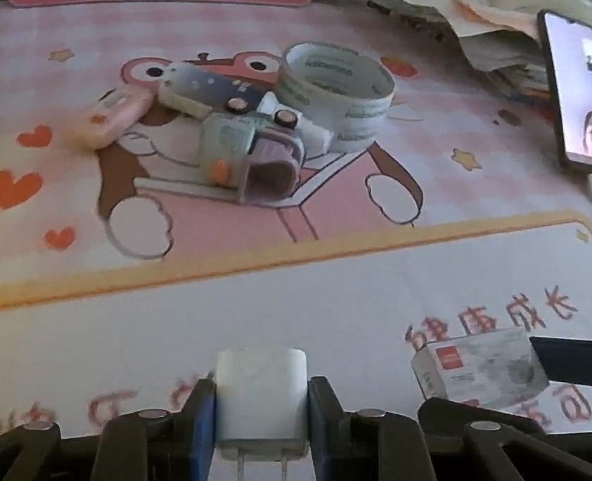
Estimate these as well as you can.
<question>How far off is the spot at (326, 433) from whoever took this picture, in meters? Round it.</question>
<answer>0.10m</answer>
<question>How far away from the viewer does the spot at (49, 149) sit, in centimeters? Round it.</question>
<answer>29cm</answer>
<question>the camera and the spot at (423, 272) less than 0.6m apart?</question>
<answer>Yes</answer>
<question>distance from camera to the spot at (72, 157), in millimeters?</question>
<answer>294mm</answer>
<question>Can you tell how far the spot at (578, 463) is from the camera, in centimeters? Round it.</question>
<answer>7cm</answer>
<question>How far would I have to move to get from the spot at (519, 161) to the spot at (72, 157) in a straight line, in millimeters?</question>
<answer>347mm</answer>
